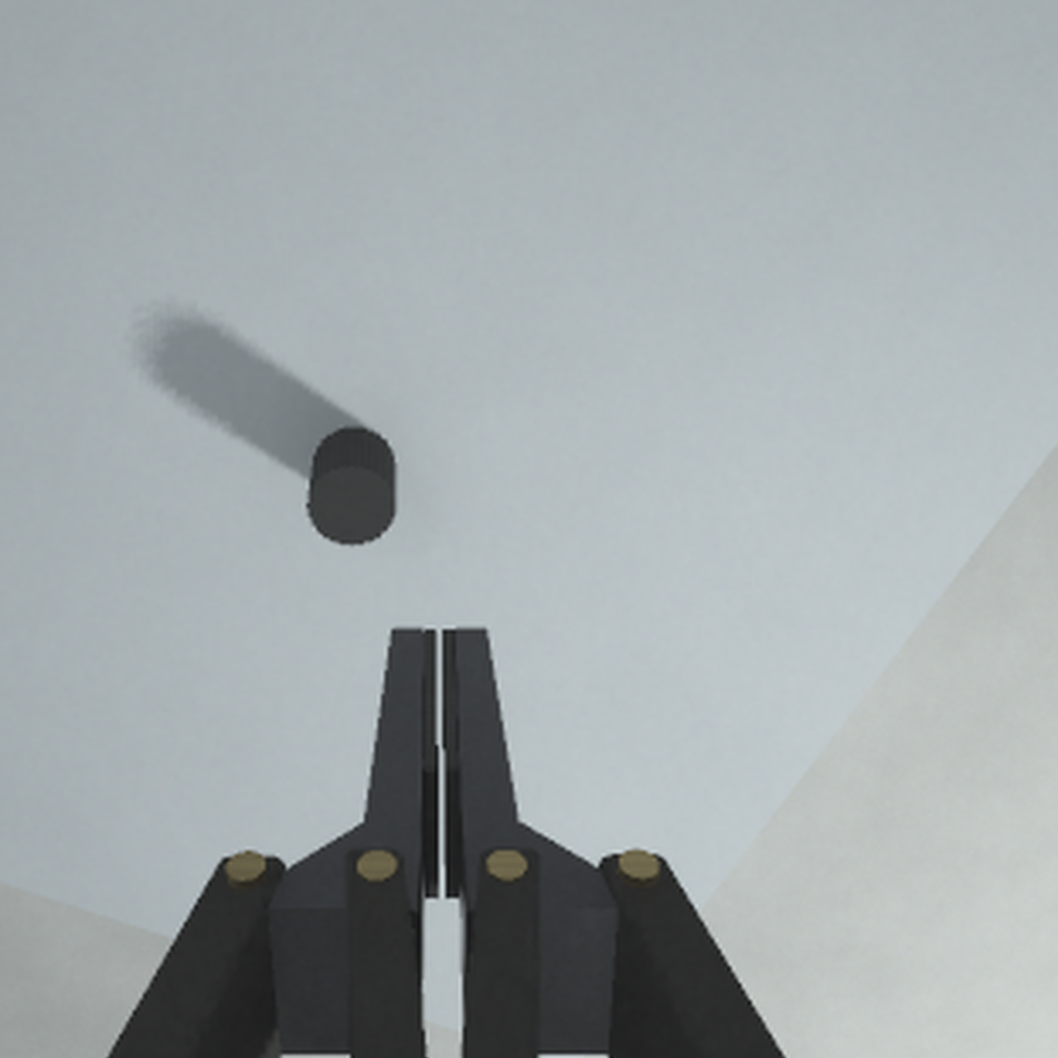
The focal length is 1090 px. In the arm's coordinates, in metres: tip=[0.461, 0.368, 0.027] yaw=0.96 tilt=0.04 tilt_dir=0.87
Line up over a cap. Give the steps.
Cap: pixel (352, 488)
Spot straight below the gripper: (421, 446)
Offset right in the picture ~ -0.017 m
Offset up in the picture ~ 0.000 m
Picture right, in the arm's axes = (cos(yaw), sin(yaw)) = (cos(0.96), sin(0.96)) = (0.574, 0.819)
Picture up, in the arm's axes = (-sin(yaw), cos(yaw)) = (-0.819, 0.574)
Move = offset right * picture right + offset up * picture up = -0.017 * (0.574, 0.819) + 0.000 * (-0.819, 0.574) = (-0.010, -0.014) m
Target = tip + move = (0.461, 0.368) + (-0.010, -0.014) = (0.451, 0.354) m
Length of the move = sqrt((-0.010)**2 + (-0.014)**2) = 0.017 m
Lined up before the move (within 0.02 m)? 0.017 < 0.02, so yes
